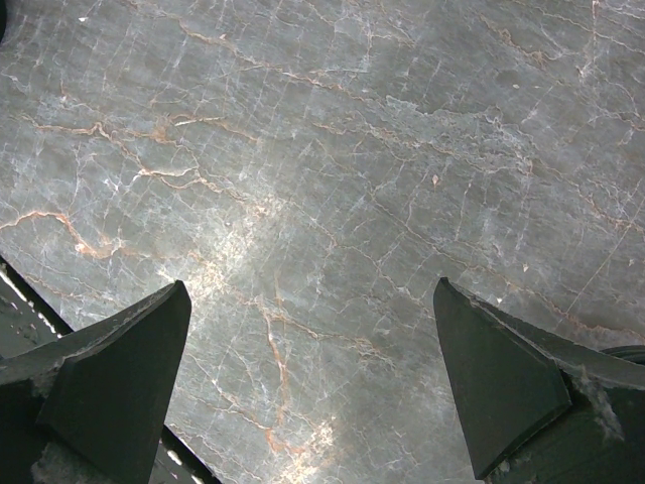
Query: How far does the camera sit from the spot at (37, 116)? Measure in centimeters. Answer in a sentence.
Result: The z-distance from the camera to the spot at (37, 116) is 30.0 cm.
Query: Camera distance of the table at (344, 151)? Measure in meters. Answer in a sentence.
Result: The camera is separated from the table at (344, 151) by 0.272 m.
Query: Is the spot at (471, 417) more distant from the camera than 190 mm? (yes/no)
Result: No
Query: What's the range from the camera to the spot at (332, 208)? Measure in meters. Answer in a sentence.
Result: The spot at (332, 208) lies at roughly 0.270 m from the camera.
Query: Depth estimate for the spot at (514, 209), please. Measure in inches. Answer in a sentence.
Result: In camera coordinates, the spot at (514, 209) has a depth of 10.1 in.
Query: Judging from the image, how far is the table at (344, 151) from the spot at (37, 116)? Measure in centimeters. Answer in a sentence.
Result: Measured in 3D, the distance from the table at (344, 151) to the spot at (37, 116) is 21.7 cm.
